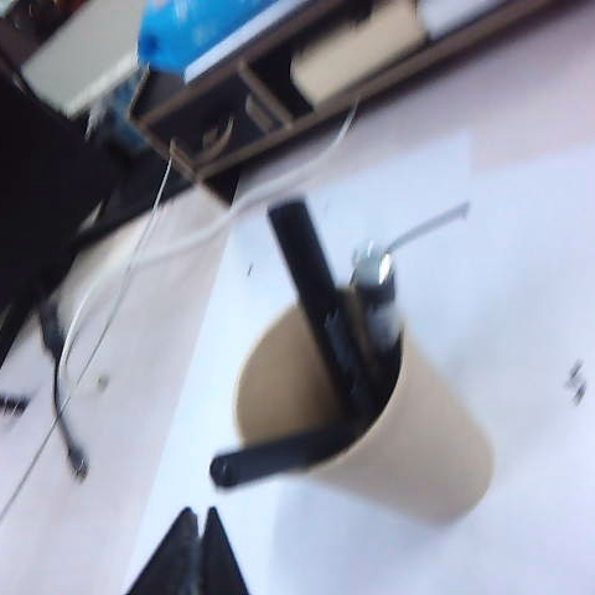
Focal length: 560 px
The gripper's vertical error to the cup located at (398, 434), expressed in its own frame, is 0.05 meters down.
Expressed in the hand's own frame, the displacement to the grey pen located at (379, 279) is 0.04 meters right, 0.00 meters up and 0.07 meters forward.
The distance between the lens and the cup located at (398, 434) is 0.18 meters.
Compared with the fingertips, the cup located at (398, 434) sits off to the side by 0.05 meters right.
